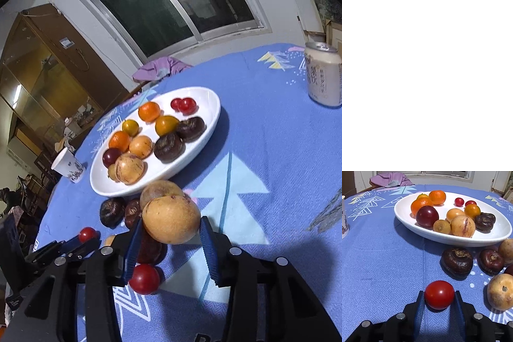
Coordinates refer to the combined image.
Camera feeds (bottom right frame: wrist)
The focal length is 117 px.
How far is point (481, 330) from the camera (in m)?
0.063
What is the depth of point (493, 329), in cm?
6.2
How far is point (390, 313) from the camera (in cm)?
11.1
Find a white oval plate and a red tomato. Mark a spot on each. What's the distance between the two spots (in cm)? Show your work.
White oval plate: at (460, 241), depth ≈ 14.9 cm
Red tomato: at (439, 294), depth ≈ 10.8 cm
Offset across the image ≈ 6.5 cm
Depth offset = 14.9 - 10.8 = 4.1 cm
Distance = sqrt(offset across the image^2 + depth offset^2) = sqrt(6.5^2 + 4.1^2) = 7.7 cm
